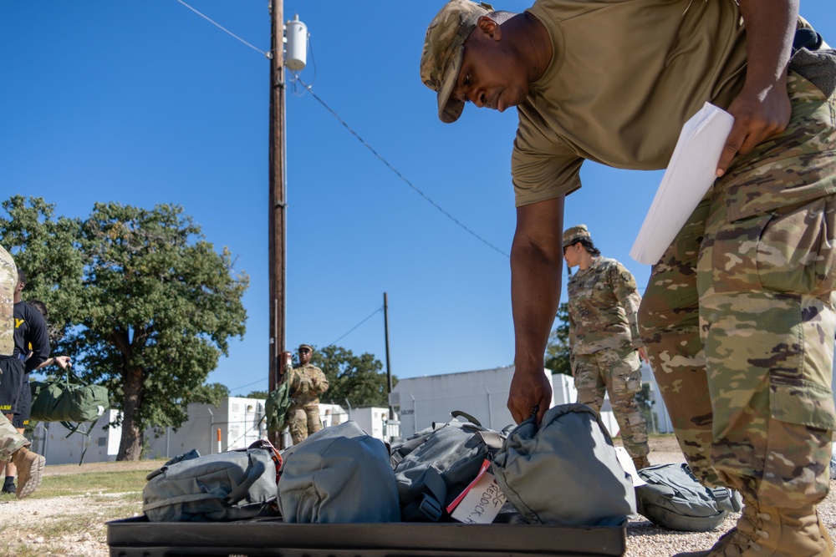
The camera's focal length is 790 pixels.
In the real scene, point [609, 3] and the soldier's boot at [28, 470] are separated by 4.17 meters, point to point.
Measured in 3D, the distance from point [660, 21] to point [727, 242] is 0.84 meters.
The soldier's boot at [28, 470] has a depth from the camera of 4.74 meters.
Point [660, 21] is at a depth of 2.77 meters.
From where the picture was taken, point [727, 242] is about 2.51 meters away.
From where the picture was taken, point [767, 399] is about 2.41 meters away.
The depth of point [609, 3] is 2.79 meters.
